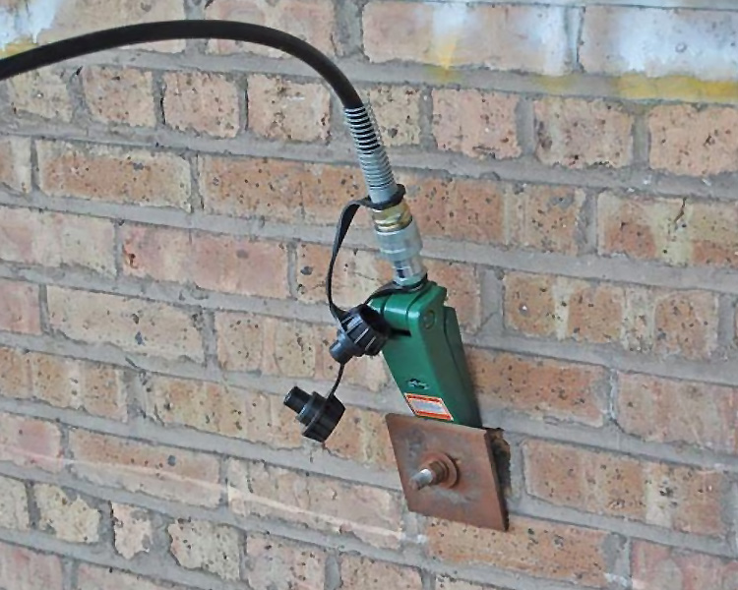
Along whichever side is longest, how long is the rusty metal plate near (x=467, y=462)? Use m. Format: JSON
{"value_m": 0.15}
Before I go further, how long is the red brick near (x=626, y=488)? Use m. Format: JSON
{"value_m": 0.18}
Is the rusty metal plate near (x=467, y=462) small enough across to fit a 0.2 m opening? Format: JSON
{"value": true}
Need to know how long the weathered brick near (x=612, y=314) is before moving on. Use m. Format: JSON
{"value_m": 0.19}
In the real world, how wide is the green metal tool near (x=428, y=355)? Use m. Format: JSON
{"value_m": 0.07}
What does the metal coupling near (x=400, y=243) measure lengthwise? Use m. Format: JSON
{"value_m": 0.07}
